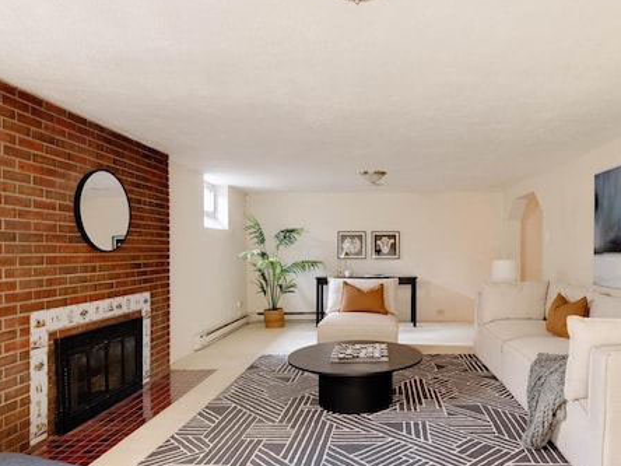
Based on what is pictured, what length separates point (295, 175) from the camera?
5.68 metres

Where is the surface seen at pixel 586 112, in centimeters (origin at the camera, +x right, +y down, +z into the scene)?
(191, -83, 295)

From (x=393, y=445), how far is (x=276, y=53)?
7.50ft

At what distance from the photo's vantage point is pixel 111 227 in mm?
3736

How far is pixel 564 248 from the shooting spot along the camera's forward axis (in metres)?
4.64

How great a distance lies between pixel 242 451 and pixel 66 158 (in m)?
2.28

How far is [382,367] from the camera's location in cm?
313

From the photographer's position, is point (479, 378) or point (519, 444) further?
point (479, 378)

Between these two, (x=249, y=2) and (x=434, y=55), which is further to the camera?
(x=434, y=55)

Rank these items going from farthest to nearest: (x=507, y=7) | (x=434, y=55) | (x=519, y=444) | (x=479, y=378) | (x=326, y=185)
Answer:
1. (x=326, y=185)
2. (x=479, y=378)
3. (x=519, y=444)
4. (x=434, y=55)
5. (x=507, y=7)

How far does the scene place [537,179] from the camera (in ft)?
17.8

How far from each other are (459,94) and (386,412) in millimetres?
2236

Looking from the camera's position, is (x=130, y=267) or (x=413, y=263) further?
(x=413, y=263)

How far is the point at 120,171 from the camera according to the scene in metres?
3.92

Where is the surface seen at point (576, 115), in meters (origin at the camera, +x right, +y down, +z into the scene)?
(1.88, -0.83, 3.01)

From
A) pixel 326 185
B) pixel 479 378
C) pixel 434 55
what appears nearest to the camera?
pixel 434 55

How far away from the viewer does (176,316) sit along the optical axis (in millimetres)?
4924

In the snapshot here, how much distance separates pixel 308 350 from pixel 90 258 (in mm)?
1812

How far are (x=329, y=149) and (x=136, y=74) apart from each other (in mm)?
2004

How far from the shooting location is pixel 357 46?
209cm

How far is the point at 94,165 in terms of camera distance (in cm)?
358

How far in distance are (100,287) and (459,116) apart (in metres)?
2.97

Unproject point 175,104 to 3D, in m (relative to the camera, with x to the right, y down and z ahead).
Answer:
(-0.85, -0.82, 3.01)
